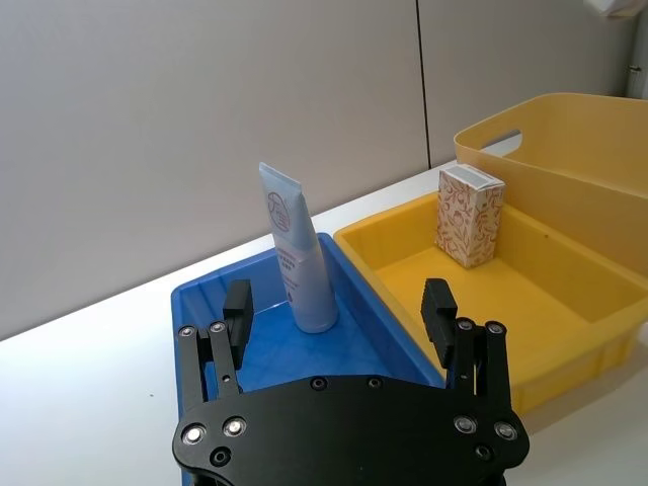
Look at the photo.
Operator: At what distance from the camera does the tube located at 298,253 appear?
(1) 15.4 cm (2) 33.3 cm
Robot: 2
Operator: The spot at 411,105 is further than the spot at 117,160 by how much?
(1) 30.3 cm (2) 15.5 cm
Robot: 2
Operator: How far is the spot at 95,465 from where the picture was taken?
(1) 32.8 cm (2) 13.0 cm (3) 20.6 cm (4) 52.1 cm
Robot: 1
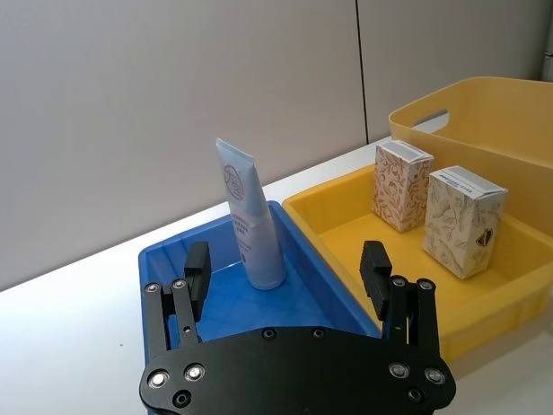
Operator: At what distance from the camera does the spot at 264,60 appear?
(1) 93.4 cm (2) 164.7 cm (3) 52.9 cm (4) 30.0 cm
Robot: 3
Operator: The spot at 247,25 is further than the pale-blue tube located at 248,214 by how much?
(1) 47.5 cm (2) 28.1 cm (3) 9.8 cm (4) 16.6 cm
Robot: 4
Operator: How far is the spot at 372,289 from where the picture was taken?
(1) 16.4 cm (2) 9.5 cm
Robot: 1
